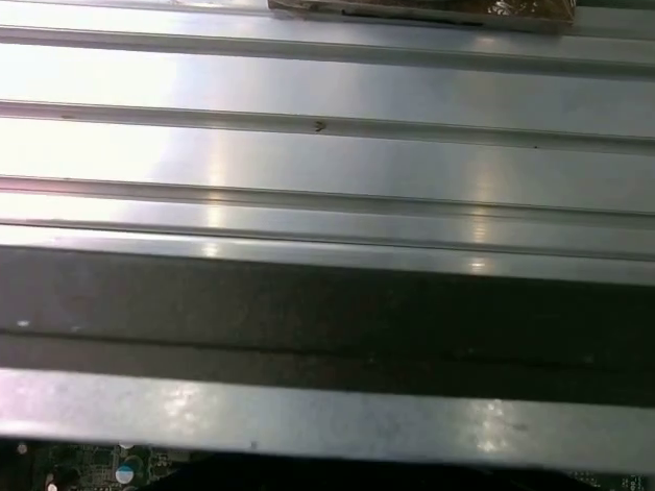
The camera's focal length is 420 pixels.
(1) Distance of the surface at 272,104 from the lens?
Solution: Approx. 21.6 centimeters
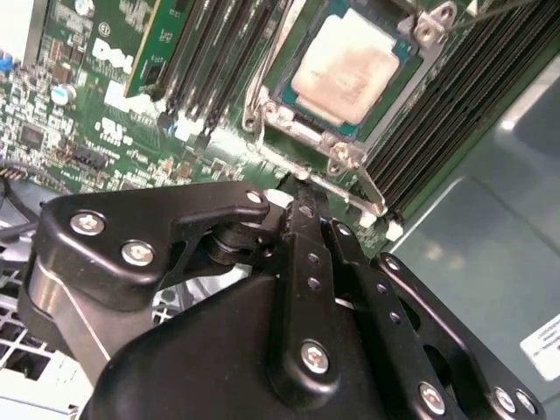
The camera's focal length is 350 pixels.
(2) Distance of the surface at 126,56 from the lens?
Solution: Approx. 17.1 centimeters
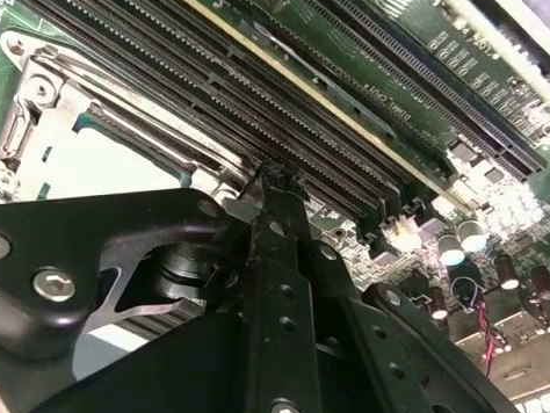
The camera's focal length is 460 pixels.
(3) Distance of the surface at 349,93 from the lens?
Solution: Approx. 14.1 centimeters
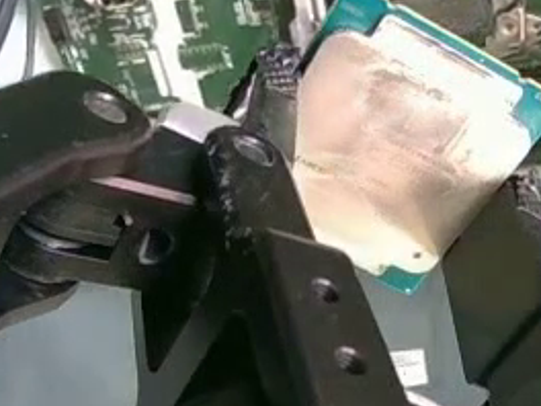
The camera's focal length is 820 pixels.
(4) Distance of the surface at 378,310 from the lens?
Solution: Approx. 29.5 centimeters
